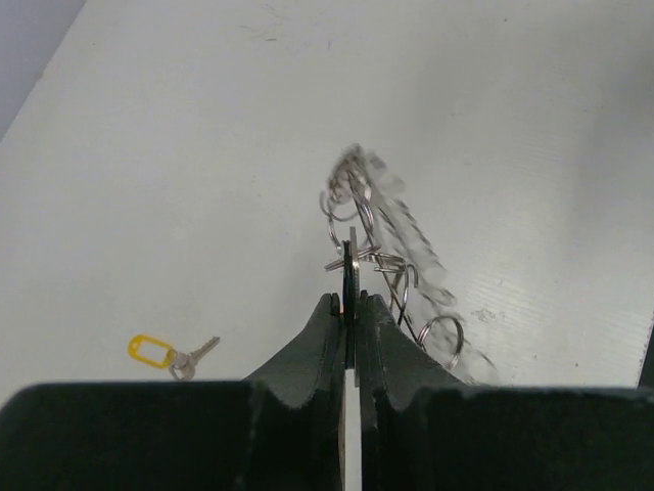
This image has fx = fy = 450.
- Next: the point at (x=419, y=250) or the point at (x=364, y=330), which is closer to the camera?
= point at (x=364, y=330)
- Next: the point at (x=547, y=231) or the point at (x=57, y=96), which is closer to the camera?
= point at (x=547, y=231)
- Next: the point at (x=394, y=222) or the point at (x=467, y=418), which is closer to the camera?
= point at (x=467, y=418)
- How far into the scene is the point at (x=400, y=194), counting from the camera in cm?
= 39.0
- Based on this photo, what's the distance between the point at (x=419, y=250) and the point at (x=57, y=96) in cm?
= 48.2
